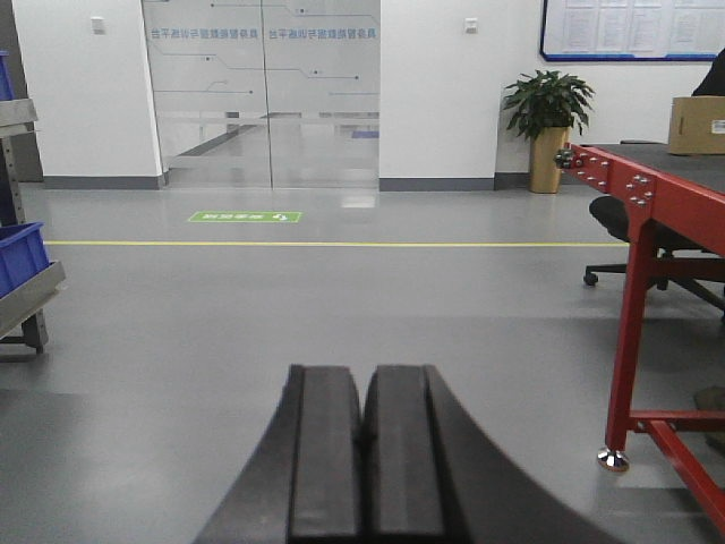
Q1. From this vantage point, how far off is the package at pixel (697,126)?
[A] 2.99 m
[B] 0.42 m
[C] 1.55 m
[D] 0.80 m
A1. [C]

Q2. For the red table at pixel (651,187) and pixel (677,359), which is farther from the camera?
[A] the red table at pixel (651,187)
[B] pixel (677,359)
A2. [B]

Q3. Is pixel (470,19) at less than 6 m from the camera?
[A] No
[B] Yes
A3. [B]

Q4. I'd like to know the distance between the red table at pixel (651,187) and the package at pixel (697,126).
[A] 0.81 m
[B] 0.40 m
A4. [B]

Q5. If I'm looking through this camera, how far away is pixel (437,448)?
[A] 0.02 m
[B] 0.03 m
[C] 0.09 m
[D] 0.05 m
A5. [C]

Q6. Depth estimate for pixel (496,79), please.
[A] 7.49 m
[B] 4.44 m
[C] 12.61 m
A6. [B]

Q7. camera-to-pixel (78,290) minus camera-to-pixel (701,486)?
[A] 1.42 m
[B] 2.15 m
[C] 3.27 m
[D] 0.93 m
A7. [A]

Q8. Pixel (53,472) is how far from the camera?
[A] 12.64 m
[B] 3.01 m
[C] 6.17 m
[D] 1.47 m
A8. [D]

